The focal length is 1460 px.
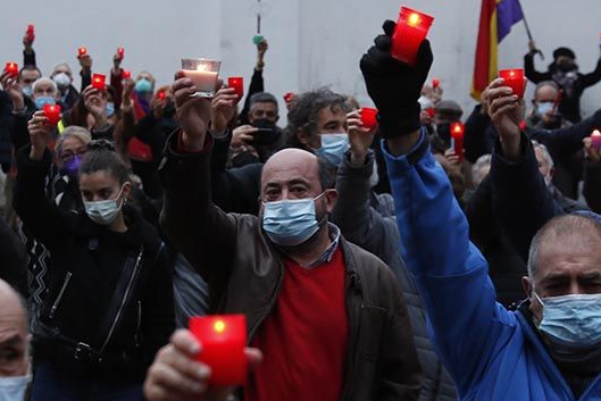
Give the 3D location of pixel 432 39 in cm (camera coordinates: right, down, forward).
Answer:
(159, -195, 1775)

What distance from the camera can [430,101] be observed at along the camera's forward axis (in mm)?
14145

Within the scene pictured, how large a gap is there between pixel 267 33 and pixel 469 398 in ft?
46.6

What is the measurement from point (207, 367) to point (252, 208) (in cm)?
492

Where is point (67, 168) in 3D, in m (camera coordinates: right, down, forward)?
(-1.25, -0.17, 7.88)

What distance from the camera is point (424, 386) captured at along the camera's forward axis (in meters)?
6.02

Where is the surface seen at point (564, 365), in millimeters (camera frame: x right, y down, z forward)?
(717, 447, 3944)

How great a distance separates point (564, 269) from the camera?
402 centimetres

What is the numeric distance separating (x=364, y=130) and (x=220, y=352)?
3.80 m

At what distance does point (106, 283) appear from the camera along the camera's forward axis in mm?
6482

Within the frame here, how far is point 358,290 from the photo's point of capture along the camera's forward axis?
5.45m

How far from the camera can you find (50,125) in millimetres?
6415

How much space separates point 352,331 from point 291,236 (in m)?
0.43

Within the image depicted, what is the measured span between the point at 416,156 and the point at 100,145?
138 inches

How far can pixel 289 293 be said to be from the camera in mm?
5425

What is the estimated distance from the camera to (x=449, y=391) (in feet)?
19.8

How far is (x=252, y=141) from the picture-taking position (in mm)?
10525

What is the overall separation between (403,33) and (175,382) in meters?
1.62
